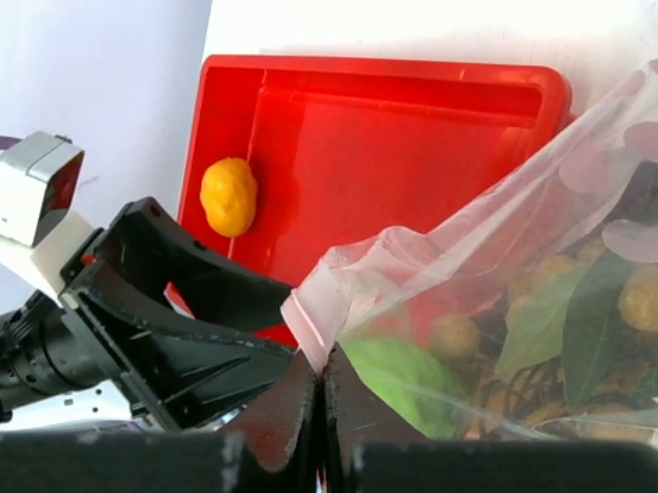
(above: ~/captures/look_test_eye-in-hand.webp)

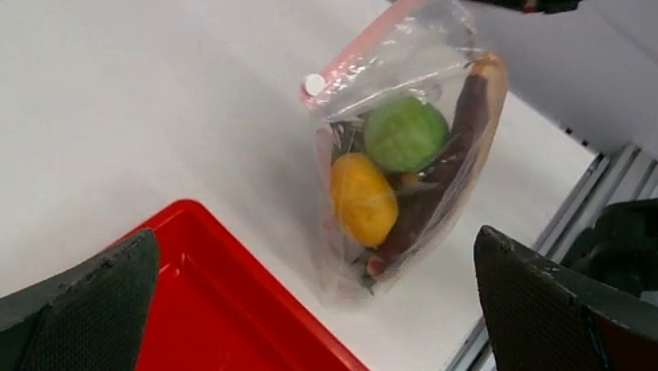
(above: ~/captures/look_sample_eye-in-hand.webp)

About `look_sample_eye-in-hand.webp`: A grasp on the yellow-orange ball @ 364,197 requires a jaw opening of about 0.08m.
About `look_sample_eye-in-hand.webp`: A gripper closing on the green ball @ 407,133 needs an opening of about 0.07m.
